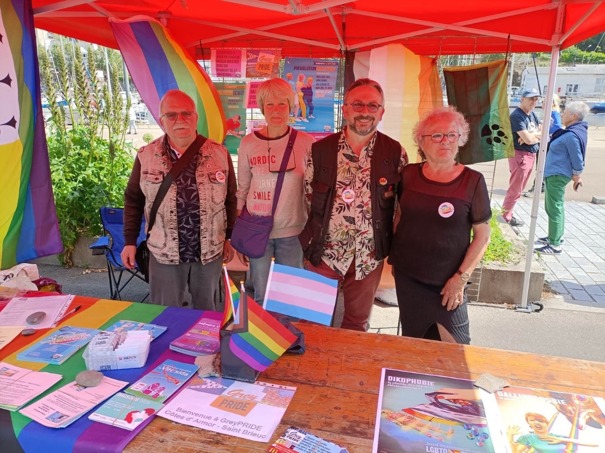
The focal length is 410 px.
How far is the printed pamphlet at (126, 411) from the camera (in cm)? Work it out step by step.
Edge pixels: (88, 418), (163, 404)
Physical size across the view ≈ 22.9 cm
Size in the image = √((163 − 88)² + (418 − 404)²) = 76 px
Distance from the camera = focal length × physical size ÷ size in the image = 410 × 22.9 ÷ 76 = 123.5 cm
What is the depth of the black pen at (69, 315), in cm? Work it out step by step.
Edge pixels: (55, 324), (81, 305)
Physical size across the view ≈ 14.8 cm
Size in the image = √((81 − 55)² + (324 − 305)²) = 32 px
Distance from the camera = focal length × physical size ÷ size in the image = 410 × 14.8 ÷ 32 = 189.6 cm
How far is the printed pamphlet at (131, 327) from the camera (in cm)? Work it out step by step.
Edge pixels: (105, 330), (167, 328)
Physical size across the view ≈ 25.5 cm
Size in the image = √((167 − 105)² + (330 − 328)²) = 62 px
Distance from the camera = focal length × physical size ÷ size in the image = 410 × 25.5 ÷ 62 = 168.6 cm
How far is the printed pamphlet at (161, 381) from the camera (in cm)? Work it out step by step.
Edge pixels: (124, 392), (197, 366)
Physical size across the view ≈ 25.9 cm
Size in the image = √((197 − 124)² + (392 − 366)²) = 77 px
Distance from the camera = focal length × physical size ÷ size in the image = 410 × 25.9 ÷ 77 = 137.9 cm
